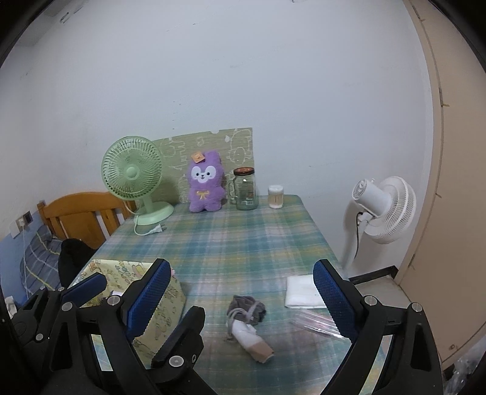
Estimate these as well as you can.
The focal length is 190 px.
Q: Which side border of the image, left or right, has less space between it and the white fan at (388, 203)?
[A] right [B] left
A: [A]
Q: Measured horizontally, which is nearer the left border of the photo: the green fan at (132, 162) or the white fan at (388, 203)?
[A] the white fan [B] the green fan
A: [B]
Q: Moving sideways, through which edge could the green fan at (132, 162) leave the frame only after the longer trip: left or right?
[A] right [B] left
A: [A]
